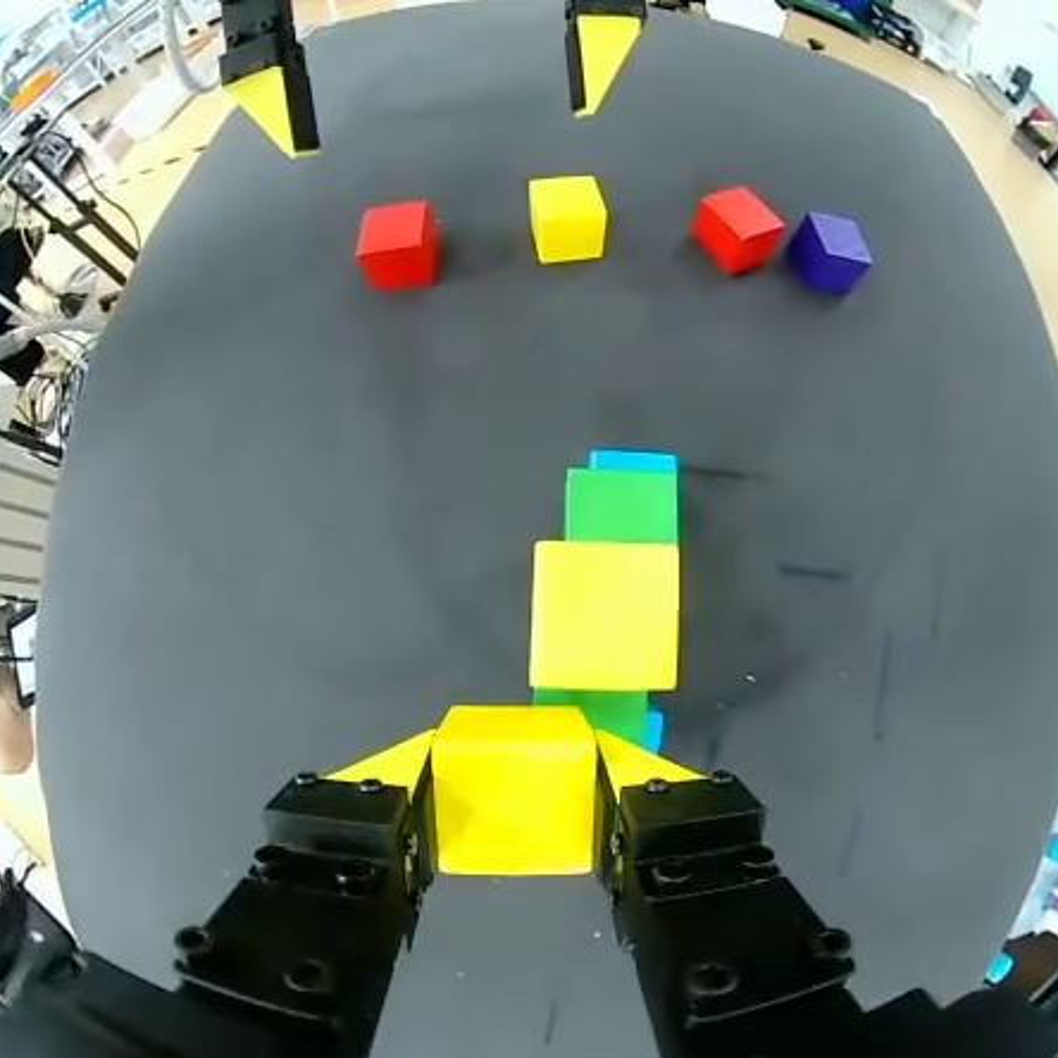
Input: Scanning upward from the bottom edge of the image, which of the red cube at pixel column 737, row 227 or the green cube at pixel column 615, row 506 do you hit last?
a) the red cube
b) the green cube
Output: a)
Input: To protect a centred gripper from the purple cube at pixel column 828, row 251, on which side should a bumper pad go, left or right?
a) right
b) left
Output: a)
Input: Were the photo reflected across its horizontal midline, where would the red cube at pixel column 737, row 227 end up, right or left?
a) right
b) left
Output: a)
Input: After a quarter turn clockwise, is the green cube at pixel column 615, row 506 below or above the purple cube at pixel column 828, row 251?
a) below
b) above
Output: b)
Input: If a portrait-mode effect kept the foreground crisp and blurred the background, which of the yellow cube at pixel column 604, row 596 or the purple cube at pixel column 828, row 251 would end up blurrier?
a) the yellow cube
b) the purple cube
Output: b)
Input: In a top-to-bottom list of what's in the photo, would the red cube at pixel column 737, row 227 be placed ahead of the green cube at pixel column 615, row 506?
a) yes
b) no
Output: a)
